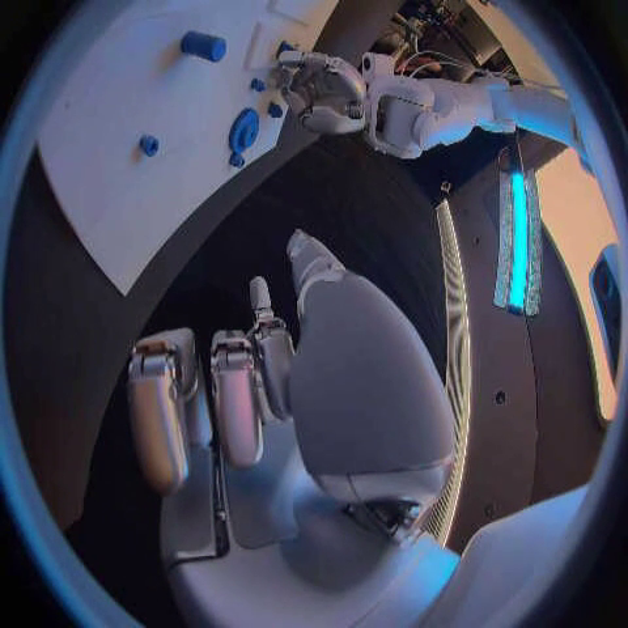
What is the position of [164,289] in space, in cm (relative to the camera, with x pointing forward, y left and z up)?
(26.1, 26.8, 3.6)

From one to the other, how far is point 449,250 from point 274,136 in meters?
2.19

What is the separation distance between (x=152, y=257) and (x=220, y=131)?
0.17 metres

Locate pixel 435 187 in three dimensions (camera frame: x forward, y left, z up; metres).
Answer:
(1.992, -1.900, 1.525)

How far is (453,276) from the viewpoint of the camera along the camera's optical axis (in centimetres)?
146.7

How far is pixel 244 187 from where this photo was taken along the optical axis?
14.11 inches

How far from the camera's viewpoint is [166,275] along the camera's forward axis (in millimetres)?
250

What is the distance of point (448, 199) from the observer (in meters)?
1.91

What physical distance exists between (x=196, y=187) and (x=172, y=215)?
0.05 meters

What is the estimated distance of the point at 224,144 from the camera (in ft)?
0.64

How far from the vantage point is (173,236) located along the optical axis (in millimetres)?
214

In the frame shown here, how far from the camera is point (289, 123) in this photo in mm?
333

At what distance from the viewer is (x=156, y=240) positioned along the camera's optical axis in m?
0.18

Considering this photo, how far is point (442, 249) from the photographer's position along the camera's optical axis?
1.72 m

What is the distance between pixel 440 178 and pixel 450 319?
71.98 inches

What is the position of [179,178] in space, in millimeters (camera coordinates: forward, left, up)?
(158, 159, 134)

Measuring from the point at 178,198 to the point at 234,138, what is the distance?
0.346 feet
